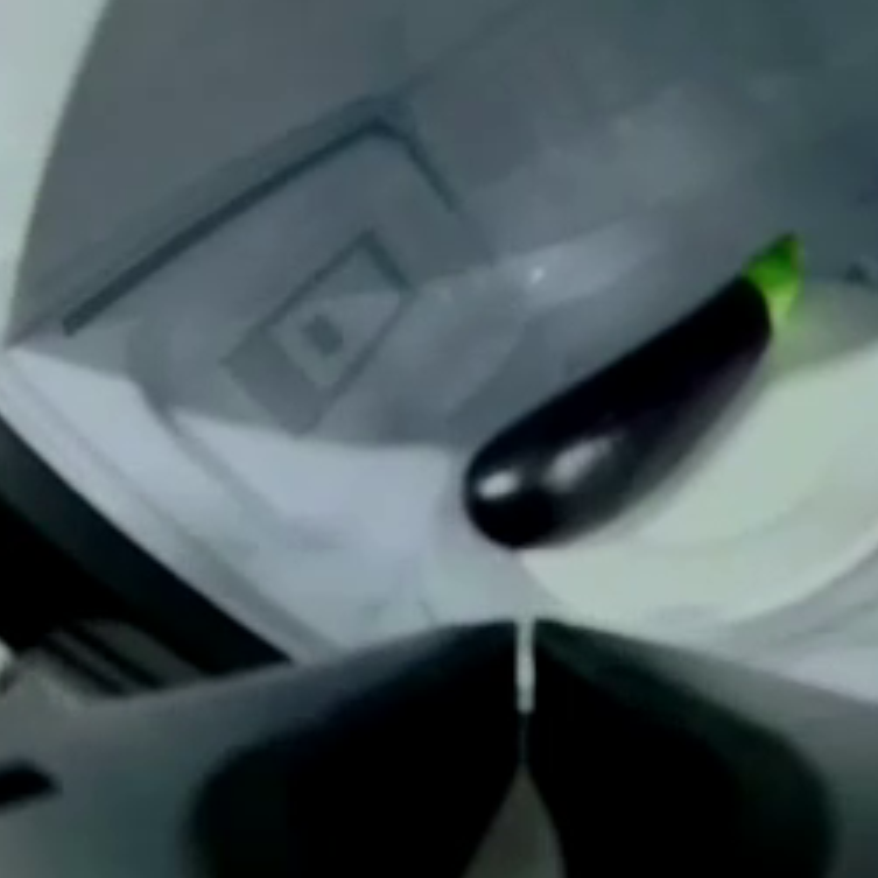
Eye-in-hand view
### open gripper how much for the eggplant at (561, 470) (m)?
0.037 m

### Compute the depth of the eggplant at (561, 470) in camera coordinates. Measure in m.
0.150 m

